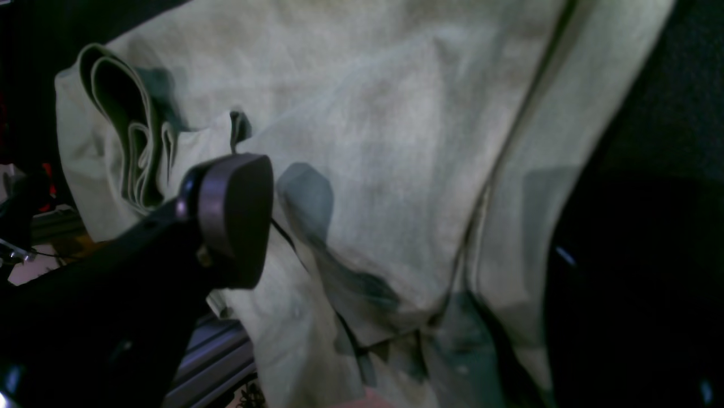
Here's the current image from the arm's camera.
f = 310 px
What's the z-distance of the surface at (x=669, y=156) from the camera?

6.2cm.

